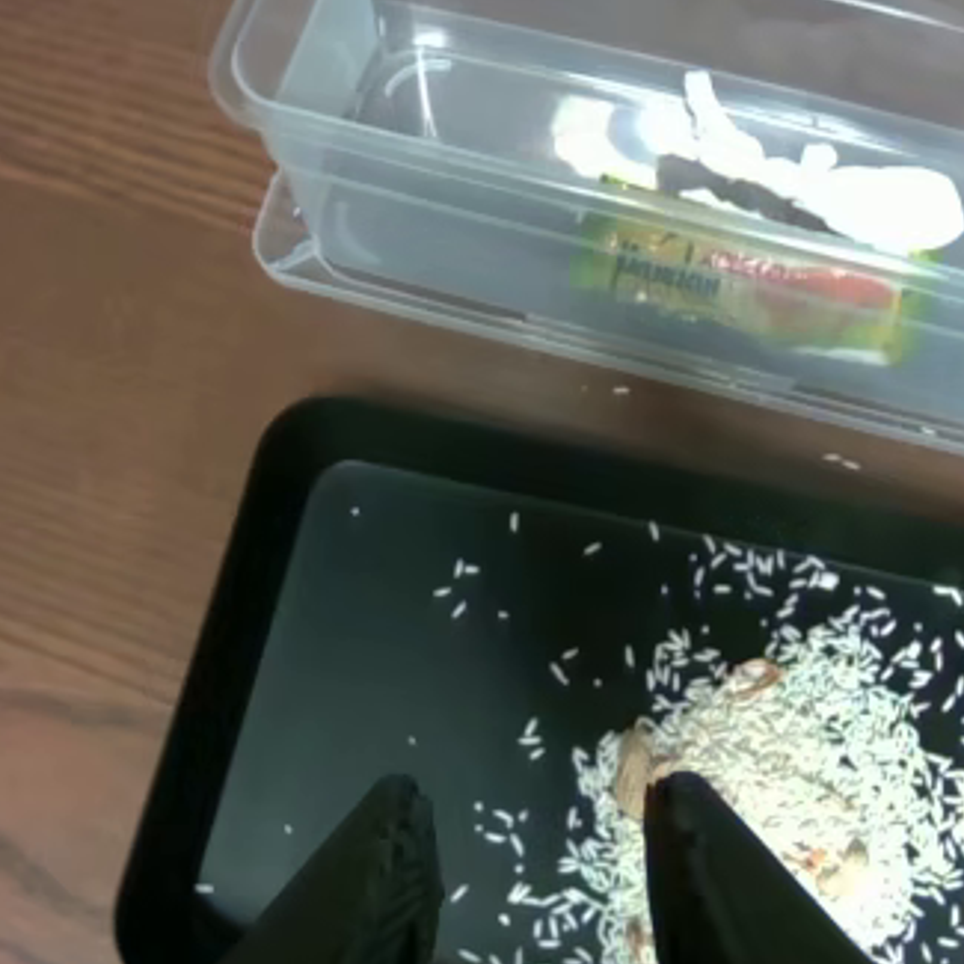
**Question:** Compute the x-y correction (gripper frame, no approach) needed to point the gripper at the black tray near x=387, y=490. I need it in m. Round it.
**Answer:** It's 0.05 metres left and 0.08 metres down in the gripper's frame.

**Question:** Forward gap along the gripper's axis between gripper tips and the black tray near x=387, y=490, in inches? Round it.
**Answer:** It's 10 inches.

